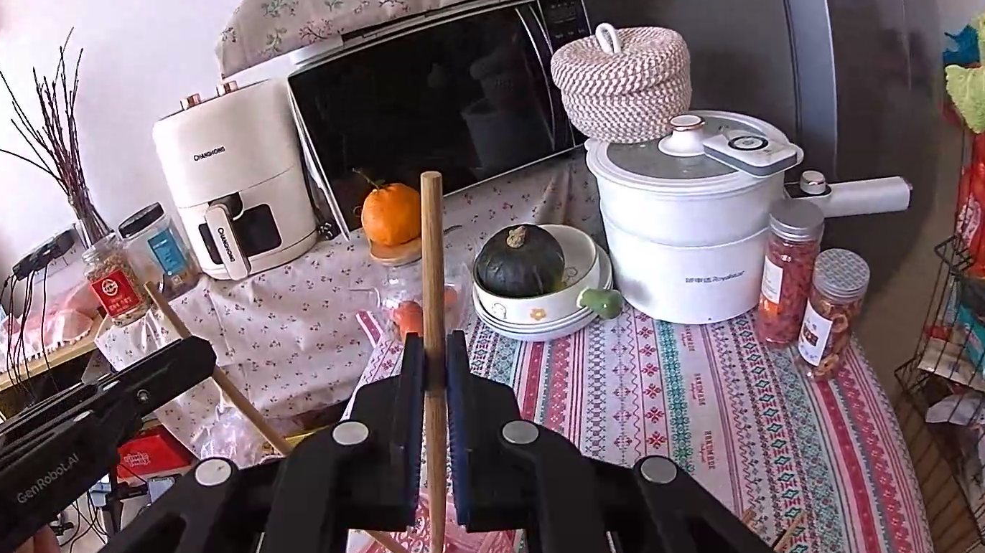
### Can I get the width of the dark squash at [521, 261]? A rough figure will do.
10 cm

### Estimate depth: the dark squash at [521, 261]. A rough figure will do.
48 cm

